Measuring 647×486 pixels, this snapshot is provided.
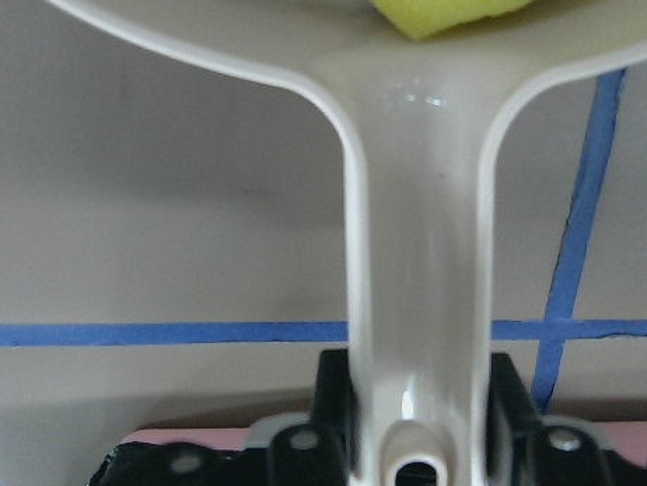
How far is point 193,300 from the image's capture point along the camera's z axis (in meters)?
0.235

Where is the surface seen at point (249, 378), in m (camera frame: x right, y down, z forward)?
(-0.028, 0.052, 0.250)

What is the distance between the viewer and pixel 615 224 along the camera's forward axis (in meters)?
0.223

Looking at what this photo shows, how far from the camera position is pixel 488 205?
5.18 inches

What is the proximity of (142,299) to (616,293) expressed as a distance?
0.173 m

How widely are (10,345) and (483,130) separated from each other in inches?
7.65

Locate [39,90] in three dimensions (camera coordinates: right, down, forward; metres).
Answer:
(-0.086, -0.046, 0.203)

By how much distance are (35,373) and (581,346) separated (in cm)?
20.7

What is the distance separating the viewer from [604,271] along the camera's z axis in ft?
0.757

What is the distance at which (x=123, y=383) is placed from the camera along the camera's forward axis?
9.86 inches

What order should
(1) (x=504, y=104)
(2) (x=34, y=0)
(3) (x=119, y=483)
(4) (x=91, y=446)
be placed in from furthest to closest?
(4) (x=91, y=446) > (2) (x=34, y=0) > (1) (x=504, y=104) > (3) (x=119, y=483)

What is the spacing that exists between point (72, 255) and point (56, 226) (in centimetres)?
1.1

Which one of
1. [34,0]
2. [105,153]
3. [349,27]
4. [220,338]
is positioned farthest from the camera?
[220,338]

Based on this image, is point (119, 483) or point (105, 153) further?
point (105, 153)

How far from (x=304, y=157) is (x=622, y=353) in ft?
0.479

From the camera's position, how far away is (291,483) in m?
0.093

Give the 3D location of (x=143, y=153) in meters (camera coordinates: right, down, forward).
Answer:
(-0.057, -0.029, 0.212)

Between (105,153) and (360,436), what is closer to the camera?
(360,436)

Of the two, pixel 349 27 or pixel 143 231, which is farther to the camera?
pixel 143 231

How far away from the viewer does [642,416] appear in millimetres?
259

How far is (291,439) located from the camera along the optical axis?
10.5 cm

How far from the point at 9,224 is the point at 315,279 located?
104 mm

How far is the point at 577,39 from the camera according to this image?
129mm
